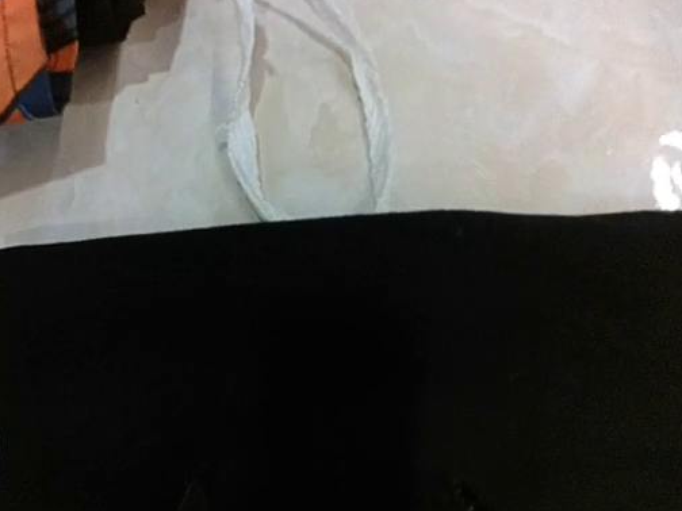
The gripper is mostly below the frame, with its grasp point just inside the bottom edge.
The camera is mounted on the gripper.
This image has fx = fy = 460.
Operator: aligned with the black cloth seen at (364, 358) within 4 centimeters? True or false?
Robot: true
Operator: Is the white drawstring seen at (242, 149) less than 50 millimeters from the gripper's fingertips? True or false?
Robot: false
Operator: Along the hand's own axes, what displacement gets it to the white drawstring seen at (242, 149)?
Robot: left 2.3 centimeters, up 6.4 centimeters, forward 6.7 centimeters
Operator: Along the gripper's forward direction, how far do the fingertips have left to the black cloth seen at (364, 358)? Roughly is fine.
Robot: 1 inch
